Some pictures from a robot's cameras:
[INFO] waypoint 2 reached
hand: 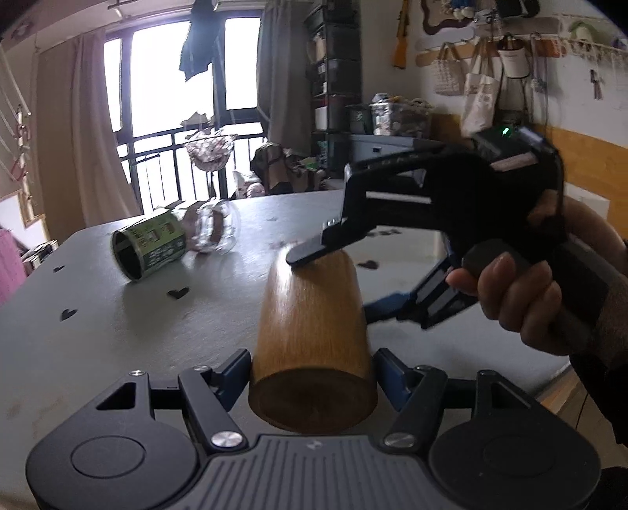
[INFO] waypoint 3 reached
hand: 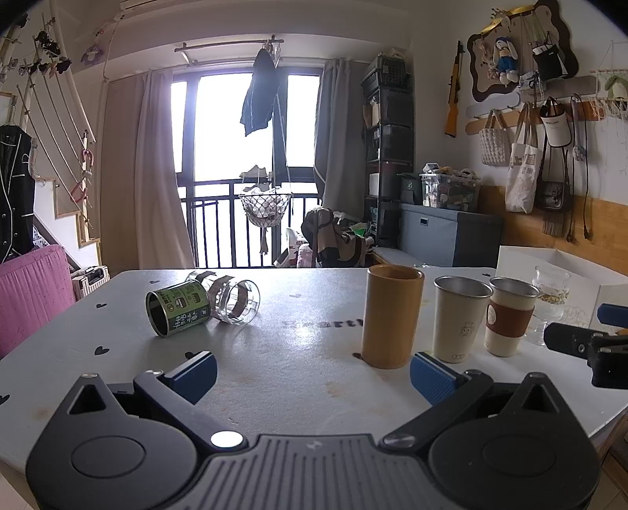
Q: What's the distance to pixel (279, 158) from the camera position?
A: 2496 mm
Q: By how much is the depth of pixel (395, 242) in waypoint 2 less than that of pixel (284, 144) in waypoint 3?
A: 2045 mm
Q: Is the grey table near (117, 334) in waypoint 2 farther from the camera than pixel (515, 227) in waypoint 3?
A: No
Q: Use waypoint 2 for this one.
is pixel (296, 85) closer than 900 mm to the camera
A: No
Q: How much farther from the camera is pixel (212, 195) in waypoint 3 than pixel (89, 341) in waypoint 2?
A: 2318 mm
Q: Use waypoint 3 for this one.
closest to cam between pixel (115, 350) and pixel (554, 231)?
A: Pixel (115, 350)
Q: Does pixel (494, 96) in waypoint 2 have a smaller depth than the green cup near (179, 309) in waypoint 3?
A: No
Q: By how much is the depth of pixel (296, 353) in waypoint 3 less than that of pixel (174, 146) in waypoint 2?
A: 1759 mm
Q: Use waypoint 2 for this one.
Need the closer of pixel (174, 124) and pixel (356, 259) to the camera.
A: Pixel (356, 259)
